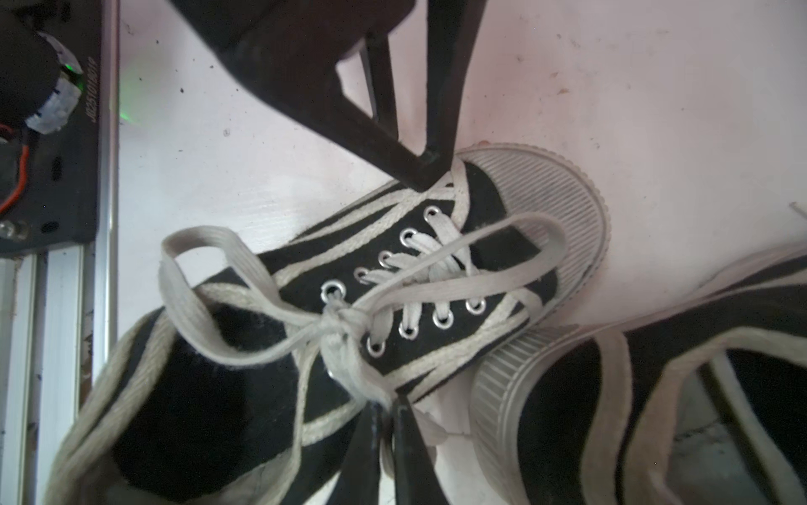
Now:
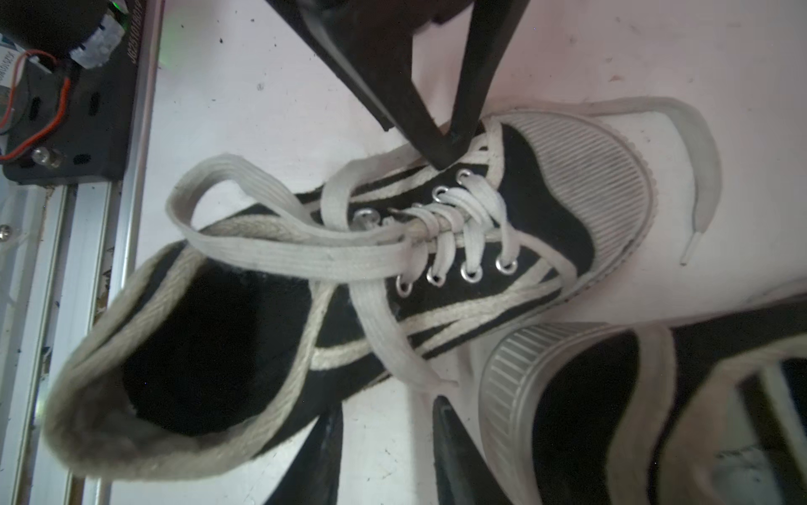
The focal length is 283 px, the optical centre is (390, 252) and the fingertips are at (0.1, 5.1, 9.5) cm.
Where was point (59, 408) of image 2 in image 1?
[62, 502]
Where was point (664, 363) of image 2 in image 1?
[621, 370]
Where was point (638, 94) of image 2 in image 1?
[584, 104]
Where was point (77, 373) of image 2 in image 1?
[74, 464]
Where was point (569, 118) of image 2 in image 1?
[526, 153]
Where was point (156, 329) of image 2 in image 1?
[144, 401]
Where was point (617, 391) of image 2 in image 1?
[585, 401]
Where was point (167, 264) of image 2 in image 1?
[144, 336]
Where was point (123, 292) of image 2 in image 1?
[106, 369]
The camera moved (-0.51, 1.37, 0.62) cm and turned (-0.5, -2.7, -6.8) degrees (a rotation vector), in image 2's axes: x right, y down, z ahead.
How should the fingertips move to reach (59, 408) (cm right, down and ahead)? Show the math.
Same point in image 1: (62, 502)
Lens distortion: small, but non-square pixels can throw off triangulation
Depth by eye ≈ 7.8 cm
Right of the camera ≈ -9.2 cm
Down from the camera ≈ 4.1 cm
From the fingertips = (right, down, depth) - fingertips = (-9.2, 4.1, 7.8) - (0.1, 5.1, 9.5) = (-9.3, -1.0, -1.7) cm
Between the fingers? no
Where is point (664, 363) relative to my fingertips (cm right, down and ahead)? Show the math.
Same point in image 1: (621, 370)
Lens distortion: small
Corrected for the turn = (621, 370) rotated by (0.5, 2.7, 6.8) degrees = (627, 400)
Parallax in x = 627 - 664 = -37 px
Pixels from centre = 627 - 390 = 237 px
Depth = (focal length × move right - pixels from centre × move ahead) / parallax = (283 × (-0.51) - 237 × 0.62) / (-37) = (-144.33 - 146.94) / (-37) = -291.27 / (-37) = 7.9 cm
Right of the camera ≈ 7.6 cm
Down from the camera ≈ 2.9 cm
From the fingertips = (right, down, depth) - fingertips = (7.6, 2.9, 7.9) - (0.1, 5.1, 9.5) = (7.5, -2.2, -1.6) cm
Between the fingers? no
